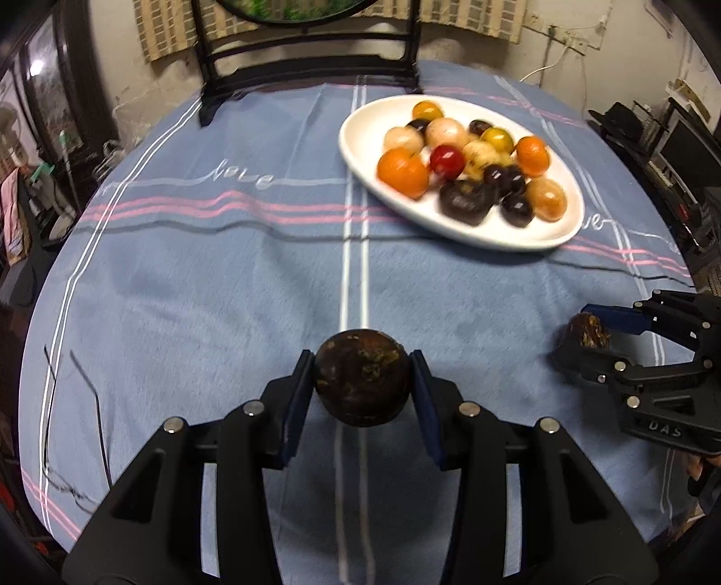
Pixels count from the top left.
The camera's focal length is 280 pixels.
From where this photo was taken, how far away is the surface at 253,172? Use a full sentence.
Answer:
The surface at 253,172 lies at roughly 9.8 inches from the camera.
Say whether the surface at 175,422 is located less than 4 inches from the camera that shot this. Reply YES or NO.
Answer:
YES
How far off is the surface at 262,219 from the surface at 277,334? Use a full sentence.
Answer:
The real-world distance between the surface at 277,334 and the surface at 262,219 is approximately 3.9 inches.
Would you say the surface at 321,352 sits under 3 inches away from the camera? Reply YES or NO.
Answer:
NO
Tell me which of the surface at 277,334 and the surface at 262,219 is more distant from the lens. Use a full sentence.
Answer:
From the camera's viewpoint, the farther of the surface at 277,334 and the surface at 262,219 is the surface at 262,219.
